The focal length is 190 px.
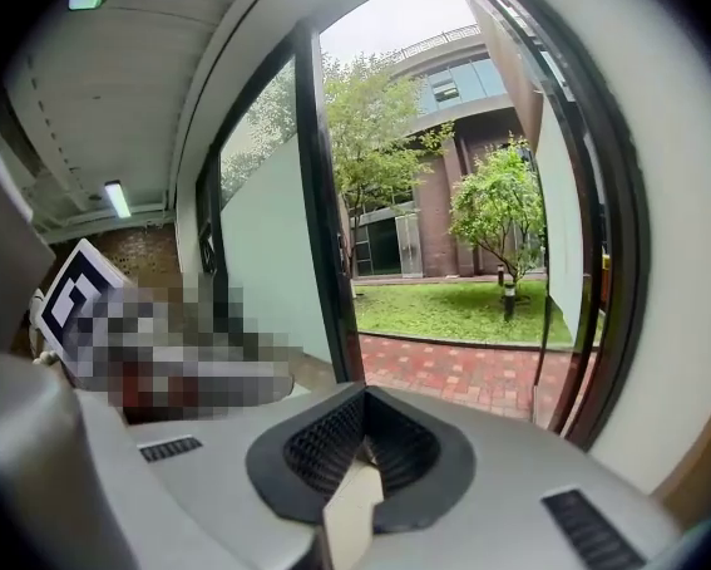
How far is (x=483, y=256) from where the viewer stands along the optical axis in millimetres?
5454

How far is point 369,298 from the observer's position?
16.001ft

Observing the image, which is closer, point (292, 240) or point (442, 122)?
point (292, 240)

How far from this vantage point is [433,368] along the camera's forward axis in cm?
163.8

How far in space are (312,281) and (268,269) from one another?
0.442 m

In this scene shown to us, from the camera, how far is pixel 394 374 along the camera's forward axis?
1.676 meters

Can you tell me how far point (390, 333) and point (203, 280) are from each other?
273.9cm

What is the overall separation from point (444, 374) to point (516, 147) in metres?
3.483

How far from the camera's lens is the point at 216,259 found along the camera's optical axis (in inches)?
65.47

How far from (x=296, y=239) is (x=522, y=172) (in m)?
3.358

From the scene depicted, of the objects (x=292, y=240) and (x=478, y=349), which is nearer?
(x=292, y=240)

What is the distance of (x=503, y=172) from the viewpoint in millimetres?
2190

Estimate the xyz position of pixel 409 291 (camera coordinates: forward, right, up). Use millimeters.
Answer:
(4928, 1453, -183)

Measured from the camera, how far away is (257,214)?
3.489ft

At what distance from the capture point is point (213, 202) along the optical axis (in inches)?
61.19

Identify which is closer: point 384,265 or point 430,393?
point 430,393

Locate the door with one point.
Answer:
[561,224]

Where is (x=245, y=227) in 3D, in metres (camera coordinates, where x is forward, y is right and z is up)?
(1.229, -0.798, 0.414)
